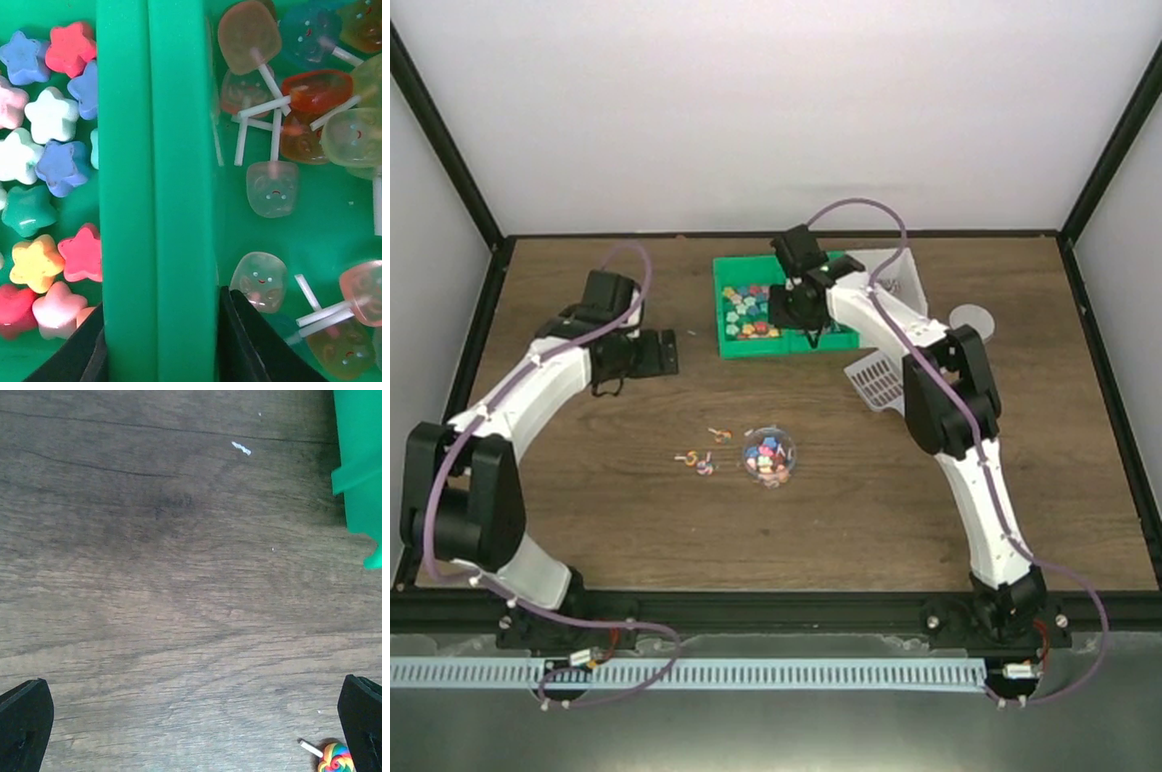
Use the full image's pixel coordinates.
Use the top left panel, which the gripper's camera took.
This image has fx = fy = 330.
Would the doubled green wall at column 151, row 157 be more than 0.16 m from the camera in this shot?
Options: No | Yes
No
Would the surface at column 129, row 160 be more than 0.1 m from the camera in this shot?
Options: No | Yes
No
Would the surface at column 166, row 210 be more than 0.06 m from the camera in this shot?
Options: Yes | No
Yes
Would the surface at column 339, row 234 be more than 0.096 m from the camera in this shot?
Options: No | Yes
Yes
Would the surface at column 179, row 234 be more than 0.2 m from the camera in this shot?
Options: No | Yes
No
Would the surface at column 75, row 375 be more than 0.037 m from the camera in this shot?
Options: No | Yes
Yes
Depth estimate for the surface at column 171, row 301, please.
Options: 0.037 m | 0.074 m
0.074 m
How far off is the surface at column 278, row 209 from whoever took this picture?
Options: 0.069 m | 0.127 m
0.127 m
